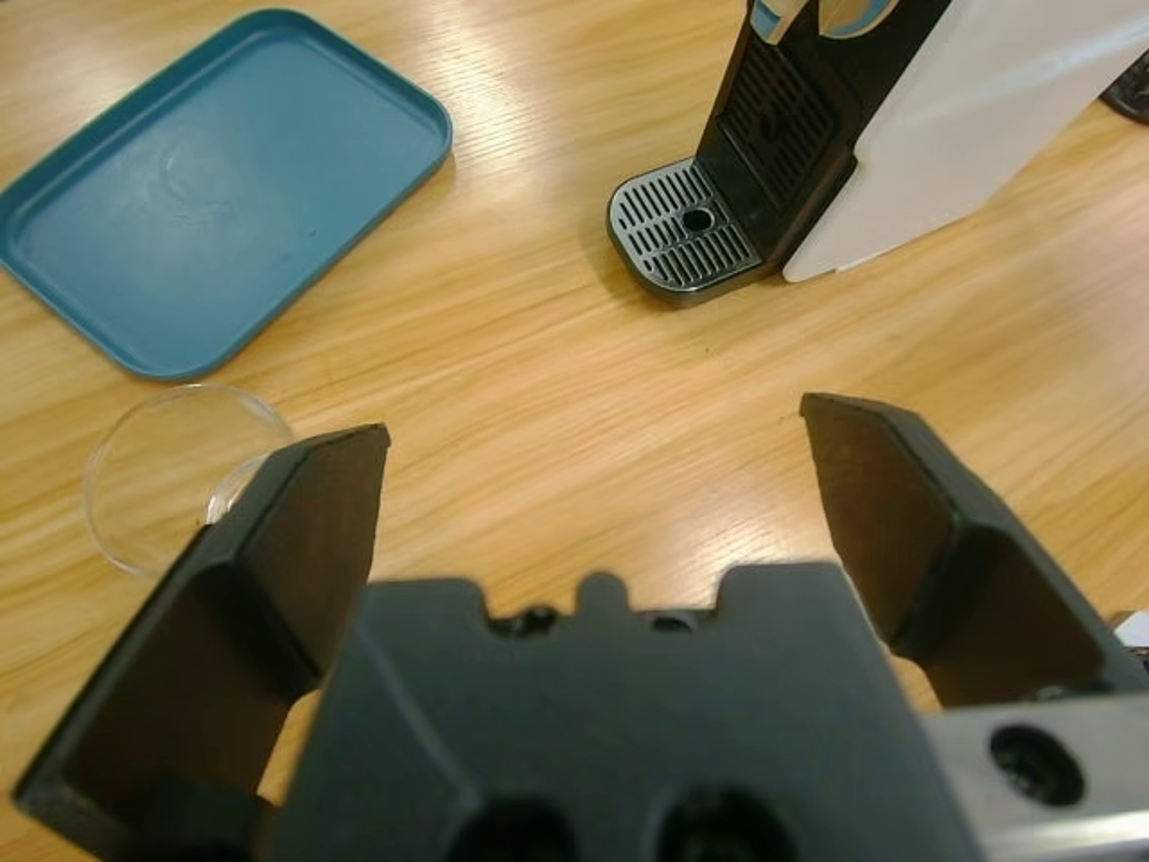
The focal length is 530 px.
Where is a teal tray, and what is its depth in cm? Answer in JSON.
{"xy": [218, 180], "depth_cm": 31.1}
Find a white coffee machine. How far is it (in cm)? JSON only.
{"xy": [934, 108], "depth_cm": 22.4}
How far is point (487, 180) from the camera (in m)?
0.339
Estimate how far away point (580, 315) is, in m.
0.322
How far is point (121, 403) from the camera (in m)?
0.273
